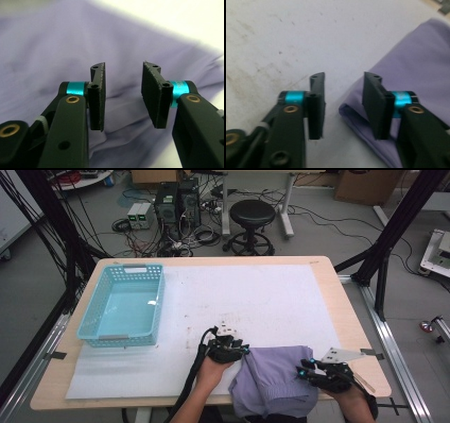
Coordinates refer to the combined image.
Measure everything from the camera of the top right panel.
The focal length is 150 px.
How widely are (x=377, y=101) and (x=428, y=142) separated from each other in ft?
0.106

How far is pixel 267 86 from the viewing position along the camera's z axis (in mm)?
115

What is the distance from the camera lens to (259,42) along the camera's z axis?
0.444 ft

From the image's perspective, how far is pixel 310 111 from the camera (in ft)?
0.257

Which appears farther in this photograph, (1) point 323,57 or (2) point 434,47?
(2) point 434,47

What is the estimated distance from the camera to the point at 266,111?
105 millimetres

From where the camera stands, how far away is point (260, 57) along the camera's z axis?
127mm

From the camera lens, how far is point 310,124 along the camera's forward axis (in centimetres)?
8.1

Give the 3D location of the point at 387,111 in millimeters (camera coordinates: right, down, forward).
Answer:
(24, 14, 76)

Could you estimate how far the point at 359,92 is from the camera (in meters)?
0.125

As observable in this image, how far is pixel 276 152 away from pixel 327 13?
180 mm

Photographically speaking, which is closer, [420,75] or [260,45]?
[260,45]

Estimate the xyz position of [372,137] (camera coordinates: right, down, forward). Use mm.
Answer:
(24, 38, 108)

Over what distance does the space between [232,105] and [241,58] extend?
1.68 inches

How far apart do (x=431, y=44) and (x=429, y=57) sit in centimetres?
3.0

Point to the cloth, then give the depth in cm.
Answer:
[428,70], 18.6 cm

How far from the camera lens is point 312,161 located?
0.098 metres

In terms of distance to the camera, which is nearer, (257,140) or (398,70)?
(257,140)
